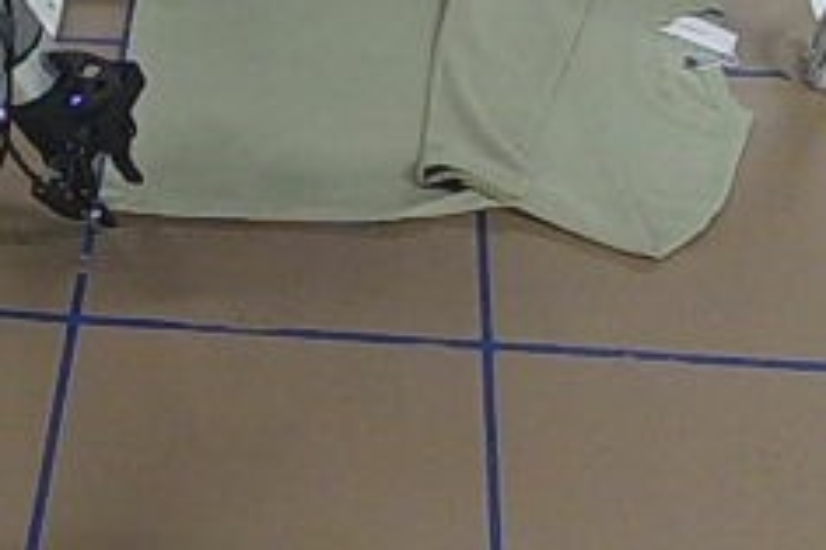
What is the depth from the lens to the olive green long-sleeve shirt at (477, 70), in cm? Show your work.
True size ≈ 59.5 cm
Edges: (210, 48), (744, 92)
Apparent size = sqrt((744 - 210)^2 + (92 - 48)^2) = 536 px
Focal length ≈ 1290 px
Depth = focal length * true size / apparent size = 1290 * 59.5 / 536 = 143.2 cm
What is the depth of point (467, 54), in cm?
145.6
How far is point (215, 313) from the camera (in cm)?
125.7
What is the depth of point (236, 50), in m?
1.46
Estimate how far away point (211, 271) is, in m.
1.28
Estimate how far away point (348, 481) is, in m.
1.15
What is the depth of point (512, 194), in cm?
132.3
